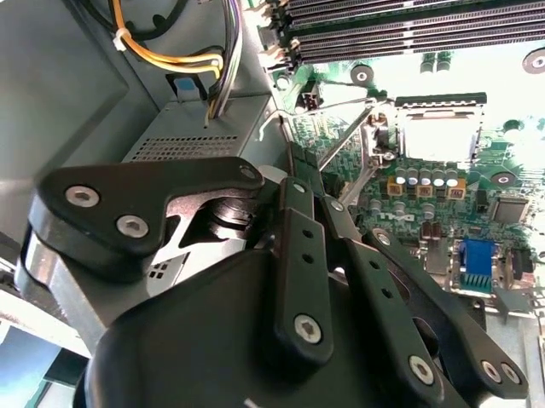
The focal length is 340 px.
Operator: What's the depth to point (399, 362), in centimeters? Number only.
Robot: 6.7
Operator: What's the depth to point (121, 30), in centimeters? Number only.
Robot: 14.2
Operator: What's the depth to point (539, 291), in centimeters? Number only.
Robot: 23.4
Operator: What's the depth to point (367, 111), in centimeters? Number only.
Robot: 18.7
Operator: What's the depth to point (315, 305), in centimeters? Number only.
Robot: 7.2
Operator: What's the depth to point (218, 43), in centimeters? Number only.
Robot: 19.7
